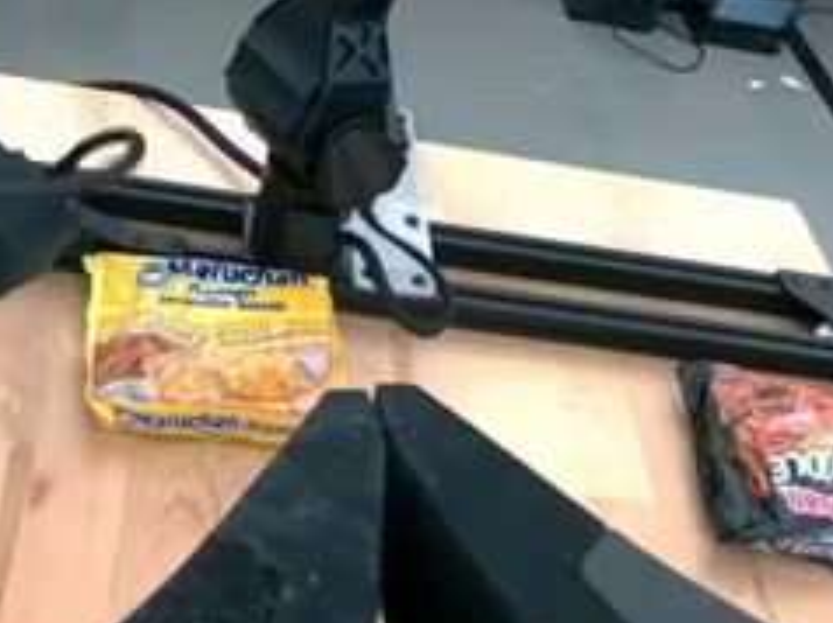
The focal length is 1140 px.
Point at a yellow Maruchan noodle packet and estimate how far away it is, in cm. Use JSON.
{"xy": [215, 337], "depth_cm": 59.3}
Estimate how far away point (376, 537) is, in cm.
7.5
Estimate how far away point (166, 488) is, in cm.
55.3
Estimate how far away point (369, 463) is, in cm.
8.6
